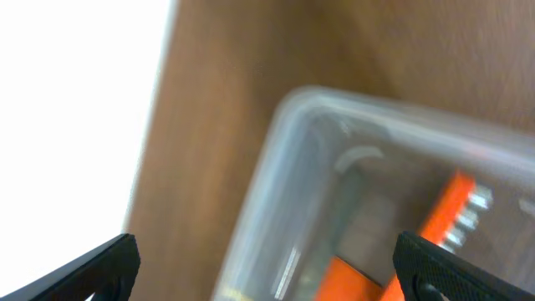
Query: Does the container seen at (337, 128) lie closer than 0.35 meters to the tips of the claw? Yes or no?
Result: yes
